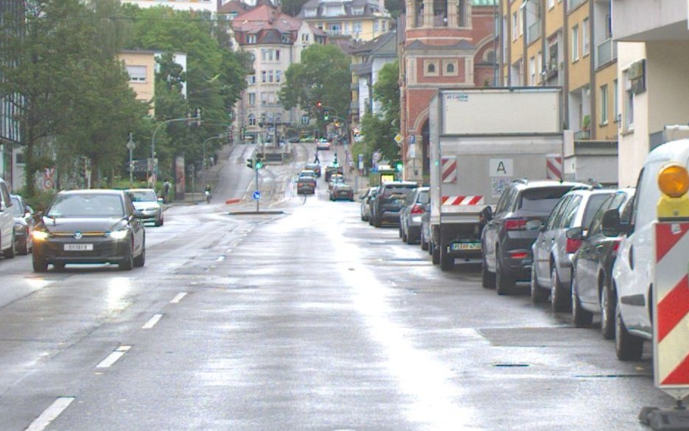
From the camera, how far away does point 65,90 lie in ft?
251

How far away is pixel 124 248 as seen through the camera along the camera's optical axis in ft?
149

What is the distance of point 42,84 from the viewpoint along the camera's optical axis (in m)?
74.6

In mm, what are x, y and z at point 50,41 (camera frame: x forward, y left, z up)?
(75954, 8761, 5134)

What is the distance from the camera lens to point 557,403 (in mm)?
16935

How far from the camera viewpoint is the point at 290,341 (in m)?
23.7

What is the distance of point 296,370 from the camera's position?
19.7 m

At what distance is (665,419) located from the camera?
1591 centimetres

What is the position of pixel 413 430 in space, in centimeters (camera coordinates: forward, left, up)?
(1512, -41, -127)

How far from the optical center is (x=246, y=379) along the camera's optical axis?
19160 millimetres

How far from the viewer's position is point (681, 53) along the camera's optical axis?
55.4 metres

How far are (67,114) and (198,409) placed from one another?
61.2 m

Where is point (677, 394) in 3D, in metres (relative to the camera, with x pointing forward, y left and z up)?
(15.88, -2.07, -1.10)
